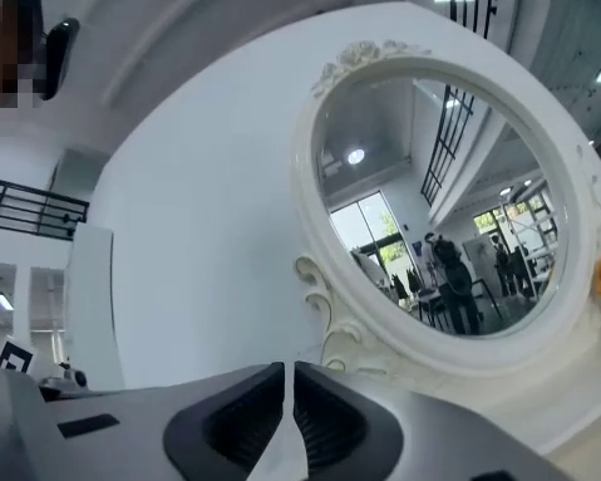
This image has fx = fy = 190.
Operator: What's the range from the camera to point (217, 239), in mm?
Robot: 481
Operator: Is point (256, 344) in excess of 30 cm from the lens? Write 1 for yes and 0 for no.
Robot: 1
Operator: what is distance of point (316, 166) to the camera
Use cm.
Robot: 35.8
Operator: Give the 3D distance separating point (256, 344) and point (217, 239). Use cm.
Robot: 28.8
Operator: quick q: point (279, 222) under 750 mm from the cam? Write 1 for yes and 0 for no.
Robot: 1
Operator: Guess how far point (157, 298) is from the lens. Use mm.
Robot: 550
